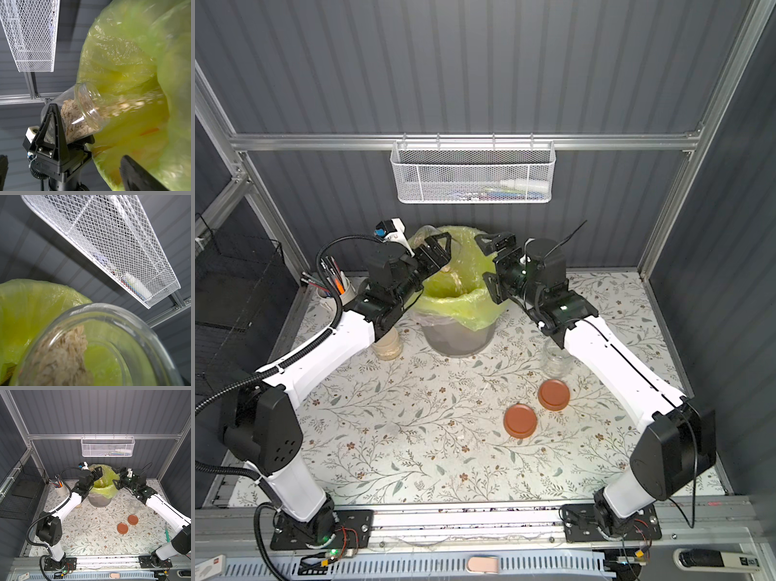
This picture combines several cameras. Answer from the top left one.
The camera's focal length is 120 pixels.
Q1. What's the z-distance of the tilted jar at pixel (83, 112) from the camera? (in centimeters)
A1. The tilted jar at pixel (83, 112) sits about 16.8 centimeters away.

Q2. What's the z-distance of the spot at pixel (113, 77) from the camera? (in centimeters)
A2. The spot at pixel (113, 77) sits about 30.8 centimeters away.

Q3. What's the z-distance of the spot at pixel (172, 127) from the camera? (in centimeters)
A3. The spot at pixel (172, 127) sits about 10.7 centimeters away.

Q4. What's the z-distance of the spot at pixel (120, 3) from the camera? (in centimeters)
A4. The spot at pixel (120, 3) sits about 15.3 centimeters away.

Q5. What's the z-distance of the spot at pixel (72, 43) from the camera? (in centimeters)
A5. The spot at pixel (72, 43) sits about 43.1 centimeters away.

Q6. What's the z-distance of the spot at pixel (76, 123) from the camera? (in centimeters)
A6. The spot at pixel (76, 123) sits about 17.1 centimeters away.

